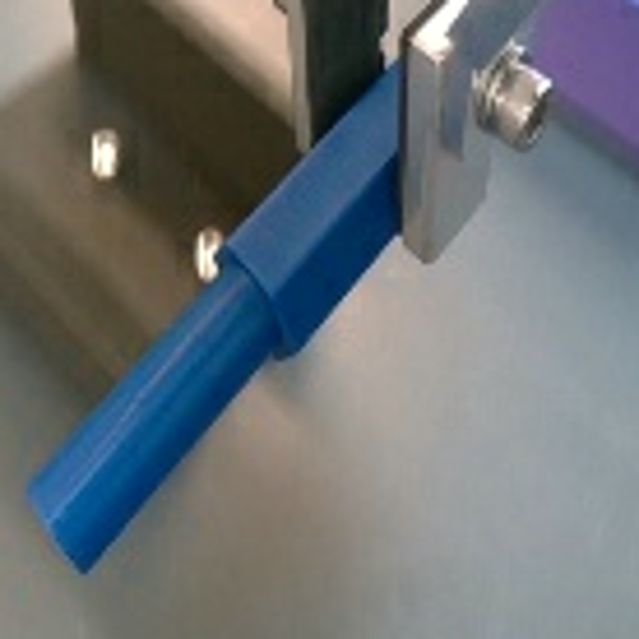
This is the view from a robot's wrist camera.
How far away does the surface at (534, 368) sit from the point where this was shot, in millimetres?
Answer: The camera is separated from the surface at (534, 368) by 243 millimetres.
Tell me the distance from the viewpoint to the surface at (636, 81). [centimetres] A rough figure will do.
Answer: From where the picture was taken, the surface at (636, 81) is about 27 centimetres away.
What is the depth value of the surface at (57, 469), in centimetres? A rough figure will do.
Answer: The surface at (57, 469) is at a depth of 13 centimetres.
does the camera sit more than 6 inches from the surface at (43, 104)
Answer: yes
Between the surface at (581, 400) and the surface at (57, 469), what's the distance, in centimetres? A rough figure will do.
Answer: The real-world distance between the surface at (581, 400) and the surface at (57, 469) is approximately 17 centimetres.
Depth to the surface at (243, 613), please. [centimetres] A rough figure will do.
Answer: Looking through the camera, the surface at (243, 613) is about 20 centimetres away.
